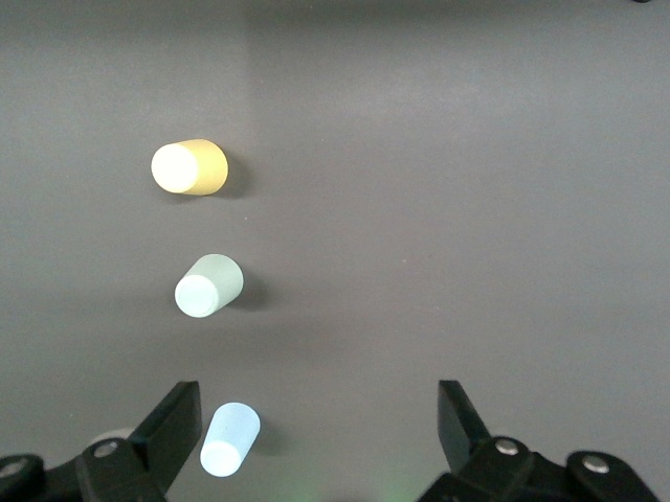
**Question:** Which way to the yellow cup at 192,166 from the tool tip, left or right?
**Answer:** left

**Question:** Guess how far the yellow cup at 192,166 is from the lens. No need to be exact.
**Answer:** ~474 mm

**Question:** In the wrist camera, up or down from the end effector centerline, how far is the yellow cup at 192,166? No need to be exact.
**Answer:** 124 mm up

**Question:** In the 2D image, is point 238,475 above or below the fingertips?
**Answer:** below

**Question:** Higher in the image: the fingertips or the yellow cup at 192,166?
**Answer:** the yellow cup at 192,166

